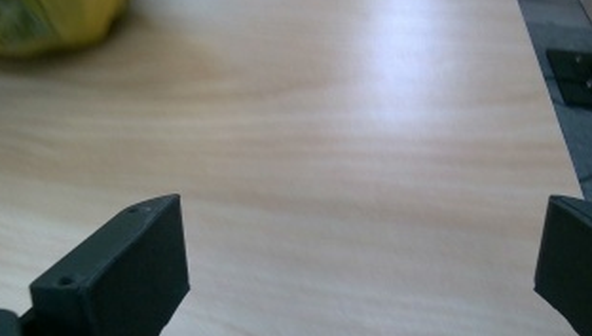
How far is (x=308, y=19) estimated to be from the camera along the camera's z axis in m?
0.250

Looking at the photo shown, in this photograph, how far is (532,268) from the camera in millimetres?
133

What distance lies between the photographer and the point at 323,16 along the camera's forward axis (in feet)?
0.826

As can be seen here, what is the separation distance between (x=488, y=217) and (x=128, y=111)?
162 mm

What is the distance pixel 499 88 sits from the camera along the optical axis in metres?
0.200

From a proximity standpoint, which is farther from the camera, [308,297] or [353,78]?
[353,78]

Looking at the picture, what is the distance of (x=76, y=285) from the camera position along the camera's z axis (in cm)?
6.2

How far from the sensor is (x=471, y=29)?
238 mm

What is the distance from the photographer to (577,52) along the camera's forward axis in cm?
127.7

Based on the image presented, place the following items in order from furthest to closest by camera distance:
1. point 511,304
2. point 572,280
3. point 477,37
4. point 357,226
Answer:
point 477,37 > point 357,226 > point 511,304 > point 572,280

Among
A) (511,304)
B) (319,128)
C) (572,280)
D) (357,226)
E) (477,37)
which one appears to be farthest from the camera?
(477,37)

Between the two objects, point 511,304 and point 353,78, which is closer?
point 511,304

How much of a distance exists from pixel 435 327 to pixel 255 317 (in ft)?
0.183

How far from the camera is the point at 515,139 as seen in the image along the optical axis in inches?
6.90

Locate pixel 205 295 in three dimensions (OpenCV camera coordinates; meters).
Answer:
(-0.029, 0.041, 0.133)

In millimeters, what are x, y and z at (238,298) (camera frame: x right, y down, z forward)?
(-18, 42, 132)

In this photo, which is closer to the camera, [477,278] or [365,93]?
[477,278]

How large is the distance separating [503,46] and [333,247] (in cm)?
16.4

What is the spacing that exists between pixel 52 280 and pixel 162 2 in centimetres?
24.0

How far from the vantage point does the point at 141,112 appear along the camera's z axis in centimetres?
19.5

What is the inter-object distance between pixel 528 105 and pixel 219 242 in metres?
0.156

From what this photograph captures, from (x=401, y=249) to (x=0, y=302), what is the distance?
13.1 cm

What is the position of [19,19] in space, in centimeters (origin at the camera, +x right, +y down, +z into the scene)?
(-13.0, -7.0, 20.8)
